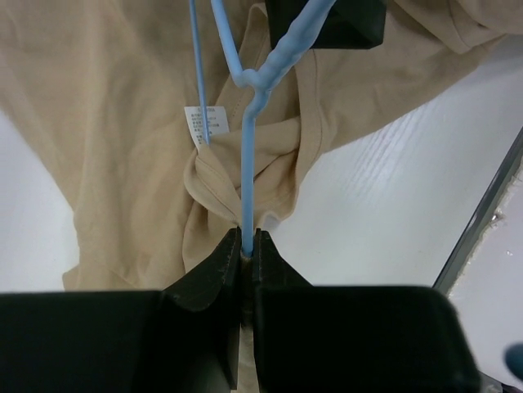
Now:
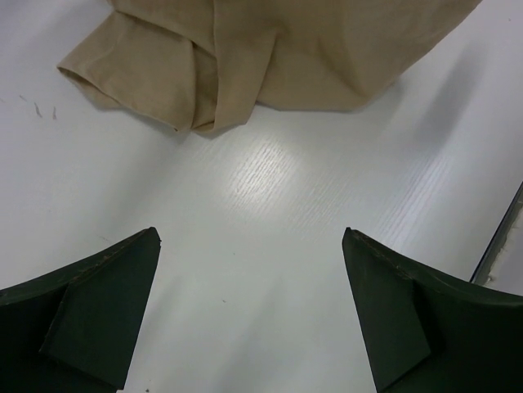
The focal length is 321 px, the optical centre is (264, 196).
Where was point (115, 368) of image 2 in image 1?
on the gripper
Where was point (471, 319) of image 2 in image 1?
on the gripper
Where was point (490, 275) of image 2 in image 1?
[497, 212]
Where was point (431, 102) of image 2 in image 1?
out of view
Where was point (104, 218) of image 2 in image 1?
out of view
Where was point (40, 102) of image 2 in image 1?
out of view
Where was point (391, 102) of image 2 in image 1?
out of view
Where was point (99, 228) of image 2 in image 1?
out of view
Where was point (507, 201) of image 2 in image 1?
out of view
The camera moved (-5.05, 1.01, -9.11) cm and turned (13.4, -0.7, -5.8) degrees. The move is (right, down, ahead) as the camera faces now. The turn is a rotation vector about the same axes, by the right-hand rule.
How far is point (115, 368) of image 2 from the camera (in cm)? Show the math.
In image 1: it moves with the camera, so can't triangulate
Depth: about 10.7 cm
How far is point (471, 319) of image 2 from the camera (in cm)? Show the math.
In image 1: it moves with the camera, so can't triangulate
Depth: about 5.8 cm
